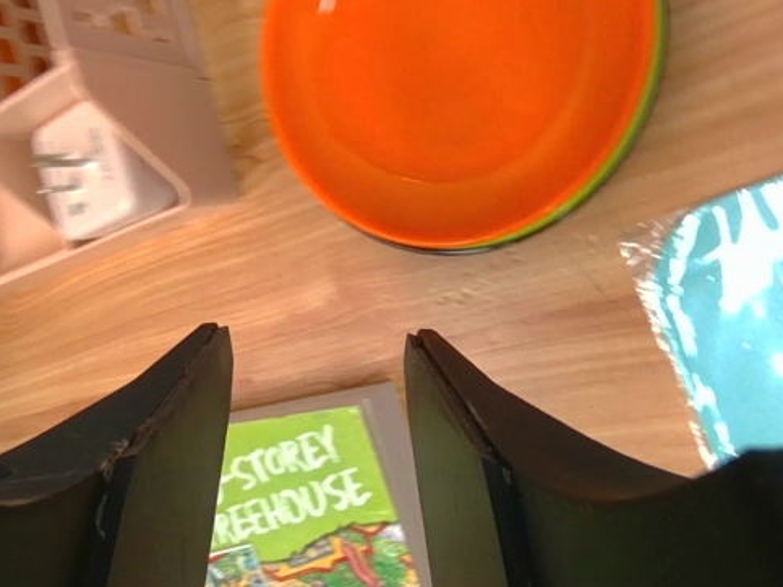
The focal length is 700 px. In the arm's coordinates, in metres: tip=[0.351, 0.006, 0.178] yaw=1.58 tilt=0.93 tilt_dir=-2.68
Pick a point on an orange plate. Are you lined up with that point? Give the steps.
Orange plate: at (461, 38)
Where the gripper would land, going straight down: (513, 270)
Error right in the image ≈ -0.015 m
Error up in the image ≈ 0.091 m
Image right, in the arm's axes = (cos(yaw), sin(yaw)) = (cos(1.58), sin(1.58)) = (-0.009, 1.000)
Image up, in the arm's axes = (-sin(yaw), cos(yaw)) = (-1.000, -0.009)
Move = error right × image right + error up × image up = -0.015 × (-0.009, 1.000) + 0.091 × (-1.000, -0.009) = (-0.091, -0.016) m
New position = tip + move = (0.351, 0.006) + (-0.091, -0.016) = (0.260, -0.010) m
Length of the move = √((-0.091)² + (-0.016)²) = 0.092 m
Lined up (within 0.02 m)? 0.092 ≥ 0.02, so no
